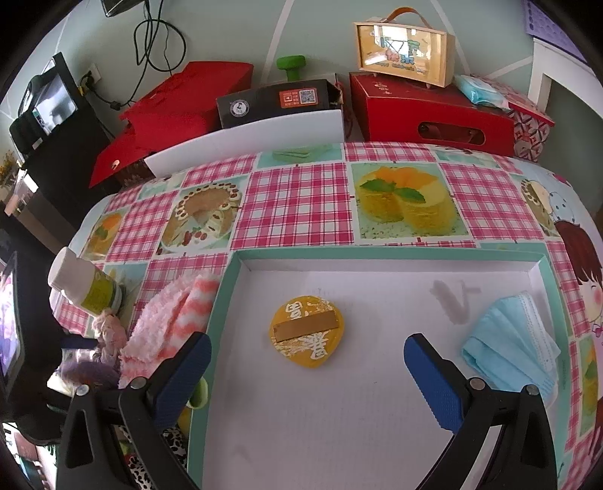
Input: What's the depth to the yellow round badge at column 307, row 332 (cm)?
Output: Its depth is about 15.0 cm.
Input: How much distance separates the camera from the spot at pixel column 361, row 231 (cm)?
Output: The spot at pixel column 361, row 231 sits about 21.0 cm away.
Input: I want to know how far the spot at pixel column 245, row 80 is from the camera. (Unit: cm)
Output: The camera is 39.1 cm from the spot at pixel column 245, row 80.
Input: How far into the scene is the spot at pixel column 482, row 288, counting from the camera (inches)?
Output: Estimated at 6.2 in.
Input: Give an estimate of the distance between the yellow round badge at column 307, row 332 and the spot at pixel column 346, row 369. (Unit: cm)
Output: It comes to 3.9 cm.
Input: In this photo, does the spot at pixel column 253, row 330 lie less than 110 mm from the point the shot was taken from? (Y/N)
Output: N
